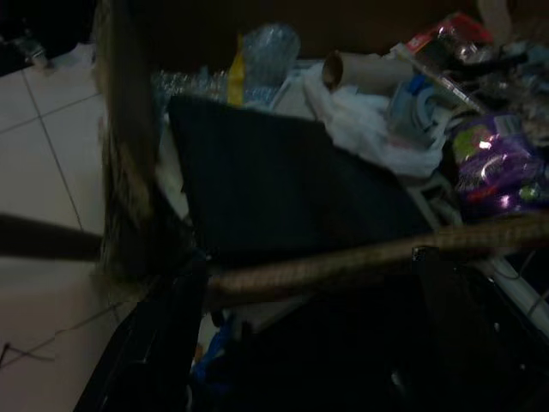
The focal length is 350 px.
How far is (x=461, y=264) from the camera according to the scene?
0.089 metres

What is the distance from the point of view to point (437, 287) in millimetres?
93

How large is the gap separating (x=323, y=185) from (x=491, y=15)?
0.265 meters

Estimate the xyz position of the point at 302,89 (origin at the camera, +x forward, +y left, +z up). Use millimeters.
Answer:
(373, -27, 126)

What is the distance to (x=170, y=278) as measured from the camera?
0.294ft

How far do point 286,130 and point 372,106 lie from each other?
93 millimetres

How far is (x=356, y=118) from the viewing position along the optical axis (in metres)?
0.333

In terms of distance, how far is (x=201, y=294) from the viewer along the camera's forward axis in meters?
0.100

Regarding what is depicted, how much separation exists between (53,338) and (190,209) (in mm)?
656

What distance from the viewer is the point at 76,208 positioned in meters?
0.799

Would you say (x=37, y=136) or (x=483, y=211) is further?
(x=37, y=136)

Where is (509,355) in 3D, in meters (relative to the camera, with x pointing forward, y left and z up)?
(0.066, -0.045, -0.029)

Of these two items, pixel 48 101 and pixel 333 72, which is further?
pixel 48 101

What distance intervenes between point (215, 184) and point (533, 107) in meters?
0.319

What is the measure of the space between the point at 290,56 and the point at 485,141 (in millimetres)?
214

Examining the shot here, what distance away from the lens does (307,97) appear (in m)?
0.368

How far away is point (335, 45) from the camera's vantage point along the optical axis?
410 millimetres

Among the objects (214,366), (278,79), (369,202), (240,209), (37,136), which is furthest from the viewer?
(37,136)

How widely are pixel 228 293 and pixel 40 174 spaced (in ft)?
2.844

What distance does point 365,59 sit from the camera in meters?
0.357

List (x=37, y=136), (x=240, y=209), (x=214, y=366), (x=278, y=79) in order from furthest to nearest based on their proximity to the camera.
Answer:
(x=37, y=136)
(x=214, y=366)
(x=278, y=79)
(x=240, y=209)

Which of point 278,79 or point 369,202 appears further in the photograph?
point 278,79

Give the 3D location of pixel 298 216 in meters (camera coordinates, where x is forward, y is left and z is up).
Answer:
(0.264, -0.017, -0.008)
